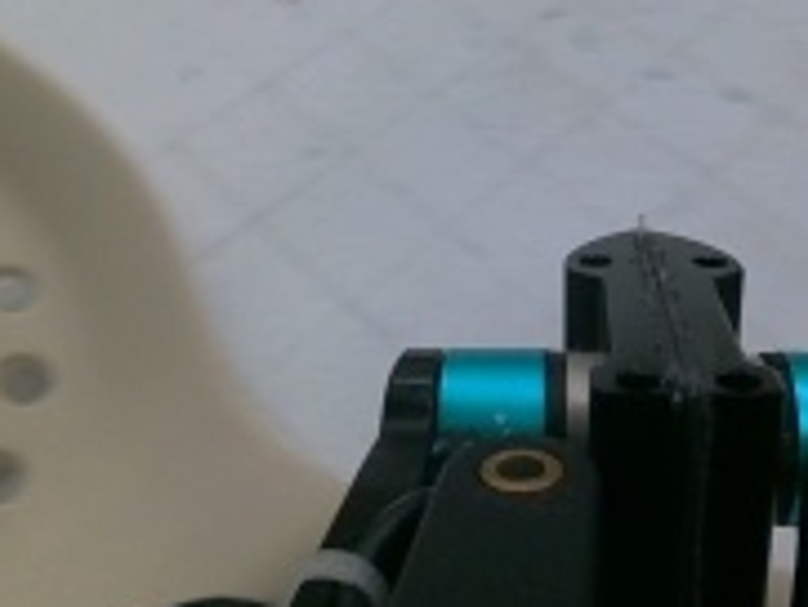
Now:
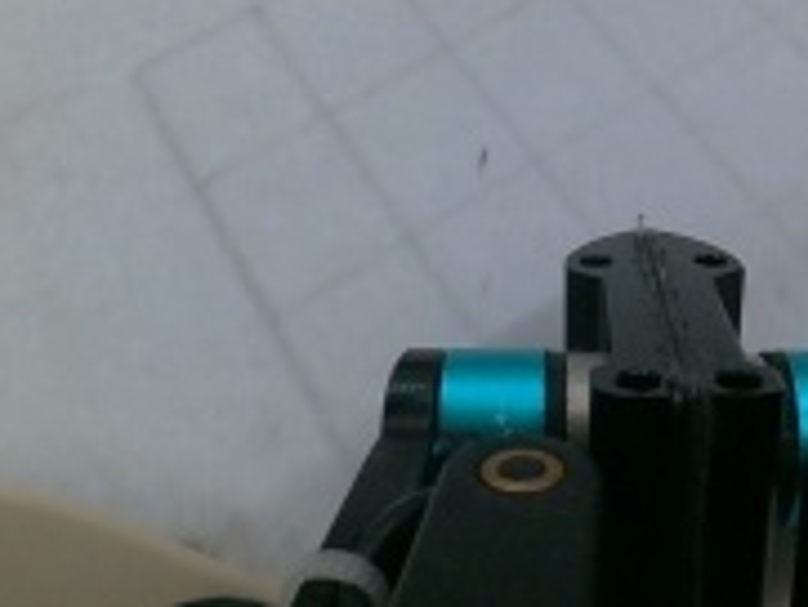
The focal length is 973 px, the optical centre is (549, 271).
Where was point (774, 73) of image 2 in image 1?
[455, 273]
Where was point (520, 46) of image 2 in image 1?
[223, 279]
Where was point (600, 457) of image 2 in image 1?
on the gripper
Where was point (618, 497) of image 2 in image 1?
on the gripper
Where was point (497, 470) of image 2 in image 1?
on the gripper
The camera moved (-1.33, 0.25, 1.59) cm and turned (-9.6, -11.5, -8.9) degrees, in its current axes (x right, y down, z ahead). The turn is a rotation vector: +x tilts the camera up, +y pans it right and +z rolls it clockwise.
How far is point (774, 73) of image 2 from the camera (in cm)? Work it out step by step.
Same point in image 1: (455, 273)
Lens distortion: small
Without the rotation = (455, 273) rotated by (9.6, 11.5, 8.9) degrees = (664, 109)
Parallax in x = 664 - 774 = -110 px
Pixels from centre = 664 - 549 = 115 px
Depth = (focal length * move right - pixels from centre * move ahead) / parallax = (973 * (-1.33) - 115 * 1.59) / (-110) = (-1294.09 - 182.85) / (-110) = -1476.94 / (-110) = 13.4 cm
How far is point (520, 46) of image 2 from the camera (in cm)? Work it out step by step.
Same point in image 1: (223, 279)
Lens distortion: small
Without the rotation = (223, 279) rotated by (9.6, 11.5, 8.9) degrees = (440, 84)
Parallax in x = 440 - 520 = -80 px
Pixels from centre = 440 - 549 = -109 px
Depth = (focal length * move right - pixels from centre * move ahead) / parallax = (973 * (-1.33) - (-109) * 1.59) / (-80) = (-1294.09 - (-173.31)) / (-80) = -1120.78 / (-80) = 14.0 cm
